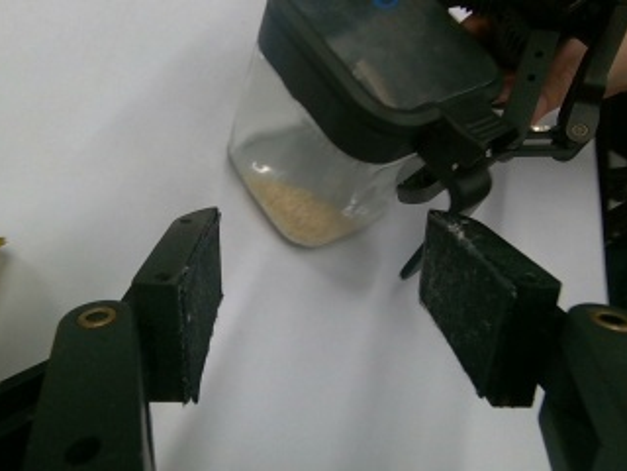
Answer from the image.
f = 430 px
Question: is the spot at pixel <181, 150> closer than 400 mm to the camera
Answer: Yes.

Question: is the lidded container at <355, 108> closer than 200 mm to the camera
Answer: Yes.

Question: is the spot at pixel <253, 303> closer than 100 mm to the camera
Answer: No.

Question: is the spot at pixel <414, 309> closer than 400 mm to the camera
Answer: Yes.

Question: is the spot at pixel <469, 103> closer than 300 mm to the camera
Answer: Yes.

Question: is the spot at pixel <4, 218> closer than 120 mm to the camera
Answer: No.

